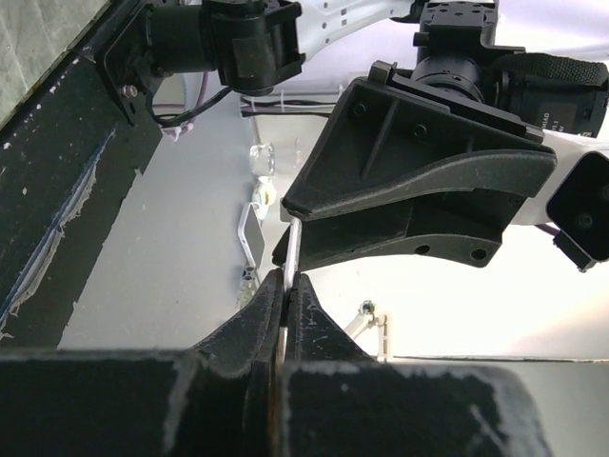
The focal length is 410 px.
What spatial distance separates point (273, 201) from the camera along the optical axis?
0.904 metres

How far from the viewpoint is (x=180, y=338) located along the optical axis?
50.1cm

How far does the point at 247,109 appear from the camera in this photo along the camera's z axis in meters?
0.776

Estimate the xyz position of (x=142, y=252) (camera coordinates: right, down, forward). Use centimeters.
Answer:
(-16.1, 2.4, 40.8)

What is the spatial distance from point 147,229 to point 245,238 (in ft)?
1.146

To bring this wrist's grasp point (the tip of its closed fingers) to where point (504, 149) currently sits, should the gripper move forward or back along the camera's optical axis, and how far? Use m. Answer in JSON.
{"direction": "forward", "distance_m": 0.033}

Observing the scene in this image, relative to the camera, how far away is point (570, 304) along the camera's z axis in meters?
1.209

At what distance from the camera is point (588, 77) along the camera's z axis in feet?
0.783

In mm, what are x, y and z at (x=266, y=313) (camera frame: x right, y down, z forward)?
(-9, 21, 100)

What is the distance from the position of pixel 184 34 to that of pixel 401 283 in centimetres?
101.3

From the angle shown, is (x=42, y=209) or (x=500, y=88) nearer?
(x=500, y=88)

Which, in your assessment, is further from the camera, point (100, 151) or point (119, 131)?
point (119, 131)

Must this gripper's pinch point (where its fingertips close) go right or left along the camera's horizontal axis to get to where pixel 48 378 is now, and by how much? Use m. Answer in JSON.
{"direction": "left", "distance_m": 0.016}

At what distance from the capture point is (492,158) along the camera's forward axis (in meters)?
0.174

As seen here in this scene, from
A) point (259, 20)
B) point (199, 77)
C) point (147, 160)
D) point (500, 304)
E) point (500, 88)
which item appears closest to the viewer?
point (500, 88)

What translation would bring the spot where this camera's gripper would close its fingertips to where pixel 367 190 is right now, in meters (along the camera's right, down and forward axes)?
(0.030, -0.033, 0.013)

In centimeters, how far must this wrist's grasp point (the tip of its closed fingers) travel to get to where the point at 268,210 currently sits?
76.1

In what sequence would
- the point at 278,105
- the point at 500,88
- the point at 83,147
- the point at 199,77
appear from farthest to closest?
the point at 278,105, the point at 199,77, the point at 83,147, the point at 500,88

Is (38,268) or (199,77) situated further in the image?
(199,77)

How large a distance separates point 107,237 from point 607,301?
4.446 ft

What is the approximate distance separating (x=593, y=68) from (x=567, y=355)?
1.516m

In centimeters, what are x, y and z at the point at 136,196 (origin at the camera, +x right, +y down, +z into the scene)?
(-16.3, -3.1, 40.0)

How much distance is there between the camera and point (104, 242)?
344 mm

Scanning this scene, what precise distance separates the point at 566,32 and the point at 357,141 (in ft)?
1.902

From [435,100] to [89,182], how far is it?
267 mm

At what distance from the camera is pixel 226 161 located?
26.91 inches

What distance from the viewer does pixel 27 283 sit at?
26.1 cm
